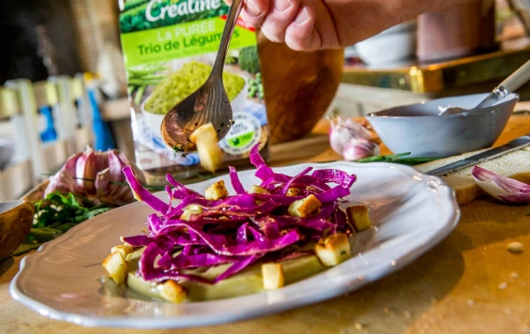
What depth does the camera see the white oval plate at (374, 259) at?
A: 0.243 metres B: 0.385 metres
B: 0.385 metres
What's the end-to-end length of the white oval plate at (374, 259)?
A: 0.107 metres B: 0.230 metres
B: 0.230 metres
